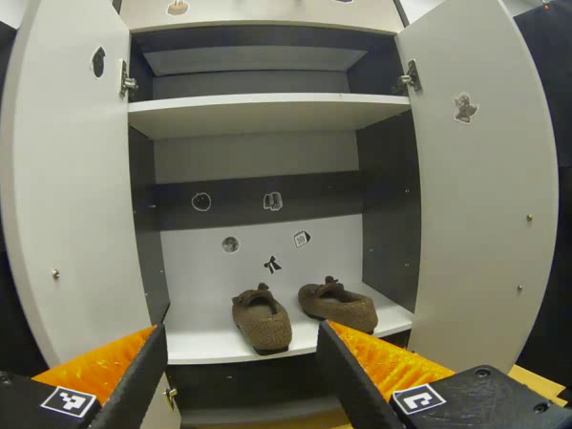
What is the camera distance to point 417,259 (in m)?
0.543

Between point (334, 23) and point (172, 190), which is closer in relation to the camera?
point (334, 23)

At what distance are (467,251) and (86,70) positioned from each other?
21.86 inches

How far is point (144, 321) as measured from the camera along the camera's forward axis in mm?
395

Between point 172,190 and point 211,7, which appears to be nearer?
point 211,7

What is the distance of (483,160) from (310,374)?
0.608 m

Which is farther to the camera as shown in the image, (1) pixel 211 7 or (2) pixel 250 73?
(2) pixel 250 73

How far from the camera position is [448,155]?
0.415 m

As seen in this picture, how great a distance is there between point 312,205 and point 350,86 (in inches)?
14.03

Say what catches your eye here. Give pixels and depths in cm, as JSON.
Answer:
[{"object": "white shoe cabinet", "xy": [262, 115], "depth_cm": 50.1}]

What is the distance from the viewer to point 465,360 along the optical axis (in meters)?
0.378

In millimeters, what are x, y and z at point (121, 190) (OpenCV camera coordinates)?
(-214, -33, 357)

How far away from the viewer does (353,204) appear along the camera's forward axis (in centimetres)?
76.9

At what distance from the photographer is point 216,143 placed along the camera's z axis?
0.665 meters

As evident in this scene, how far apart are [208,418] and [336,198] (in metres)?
0.650

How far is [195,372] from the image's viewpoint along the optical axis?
0.626 meters

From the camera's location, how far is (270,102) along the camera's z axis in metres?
0.427

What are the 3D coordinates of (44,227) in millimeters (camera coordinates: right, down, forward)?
(-178, 15, 176)
